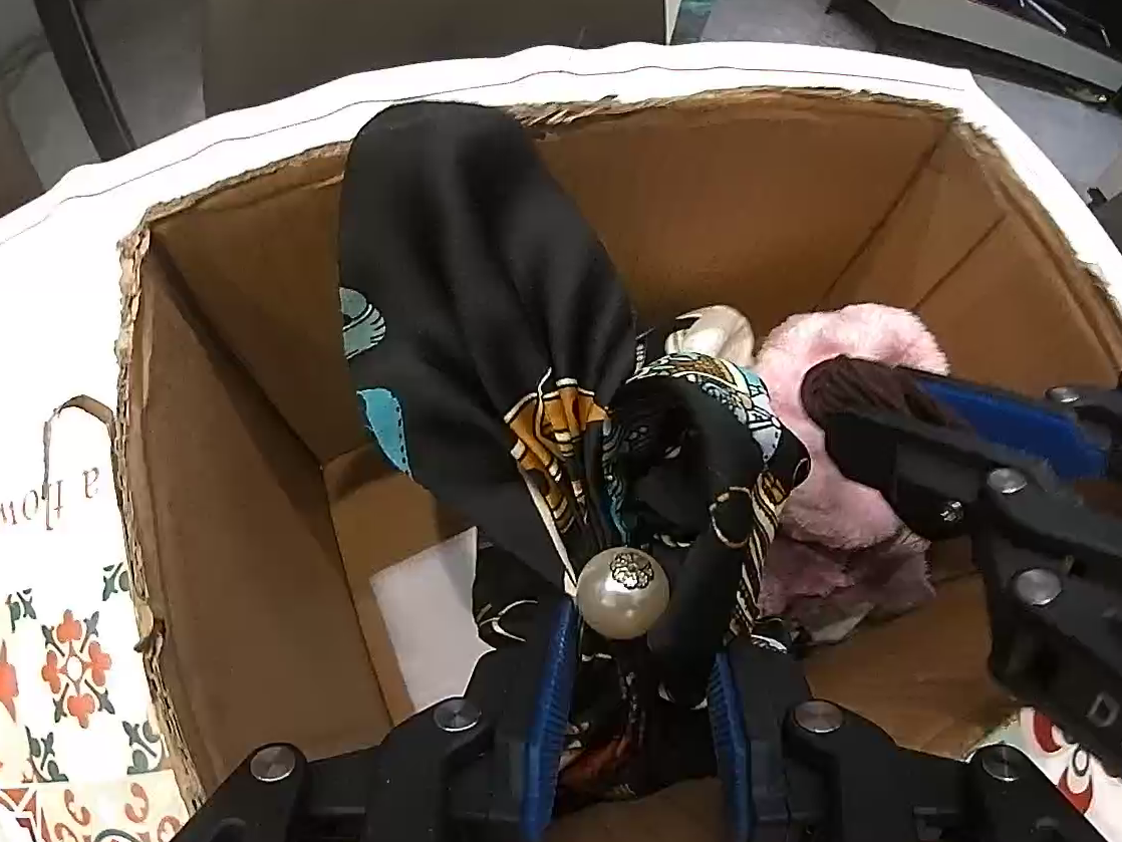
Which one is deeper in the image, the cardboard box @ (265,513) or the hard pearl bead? The cardboard box.
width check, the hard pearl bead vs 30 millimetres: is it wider No.
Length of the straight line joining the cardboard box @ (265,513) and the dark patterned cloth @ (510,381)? 84 millimetres.
